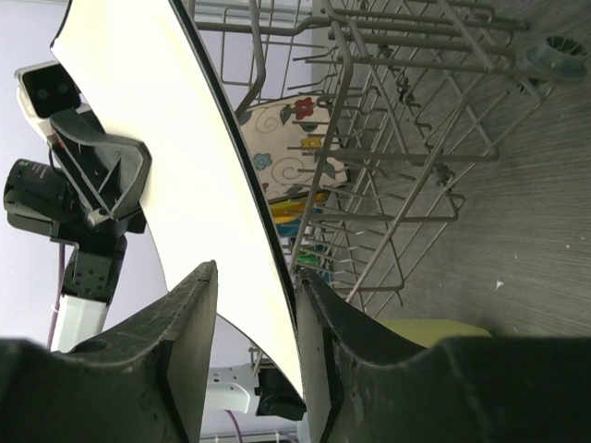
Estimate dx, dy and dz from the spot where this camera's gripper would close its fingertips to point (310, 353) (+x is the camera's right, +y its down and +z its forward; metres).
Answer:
(0.019, 0.015, -0.049)

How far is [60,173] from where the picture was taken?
1.247ft

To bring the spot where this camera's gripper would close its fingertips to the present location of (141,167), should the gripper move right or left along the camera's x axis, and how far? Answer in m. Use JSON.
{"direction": "left", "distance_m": 0.091}

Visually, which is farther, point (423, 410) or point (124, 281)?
point (124, 281)

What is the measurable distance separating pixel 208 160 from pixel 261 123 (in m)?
0.459

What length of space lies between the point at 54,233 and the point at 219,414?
2.188ft

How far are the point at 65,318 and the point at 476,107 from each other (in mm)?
491

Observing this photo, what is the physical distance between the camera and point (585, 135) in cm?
26.4

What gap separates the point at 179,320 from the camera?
85mm

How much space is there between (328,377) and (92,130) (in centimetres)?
30.3

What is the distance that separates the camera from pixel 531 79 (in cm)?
25.0

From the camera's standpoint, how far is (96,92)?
270 mm

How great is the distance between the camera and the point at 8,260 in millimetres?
817

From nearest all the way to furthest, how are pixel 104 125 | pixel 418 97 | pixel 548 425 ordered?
pixel 548 425 → pixel 104 125 → pixel 418 97

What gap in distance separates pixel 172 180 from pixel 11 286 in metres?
0.808

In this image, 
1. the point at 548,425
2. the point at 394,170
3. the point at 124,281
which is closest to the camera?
the point at 548,425

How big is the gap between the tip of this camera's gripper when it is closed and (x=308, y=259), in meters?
0.578

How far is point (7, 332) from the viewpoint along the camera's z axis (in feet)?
2.701

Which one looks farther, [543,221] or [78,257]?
[78,257]

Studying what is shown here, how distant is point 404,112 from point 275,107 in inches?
9.53

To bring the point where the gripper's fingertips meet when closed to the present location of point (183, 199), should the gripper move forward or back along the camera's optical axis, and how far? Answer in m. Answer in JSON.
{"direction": "forward", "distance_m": 0.097}

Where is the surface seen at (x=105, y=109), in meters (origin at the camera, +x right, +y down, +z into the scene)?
(-0.136, -0.080, 0.274)

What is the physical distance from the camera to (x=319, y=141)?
1.933 feet

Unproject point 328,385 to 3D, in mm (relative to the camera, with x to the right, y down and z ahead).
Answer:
(6, 31, 76)

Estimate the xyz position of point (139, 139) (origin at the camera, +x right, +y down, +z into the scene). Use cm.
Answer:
(-10.5, -5.5, 26.1)

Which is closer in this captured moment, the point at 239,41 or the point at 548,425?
the point at 548,425

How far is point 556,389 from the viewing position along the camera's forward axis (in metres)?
0.033
